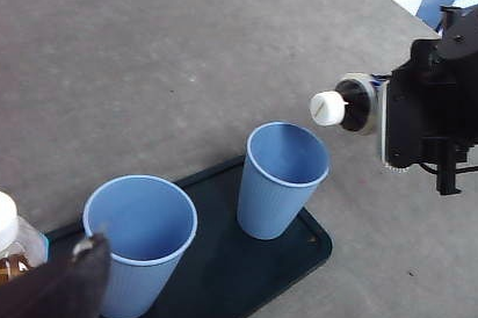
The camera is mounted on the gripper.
fingertip-to-tray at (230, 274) lateral offset = 7.7cm left
remaining fingertip advance to the tray = 33.1cm
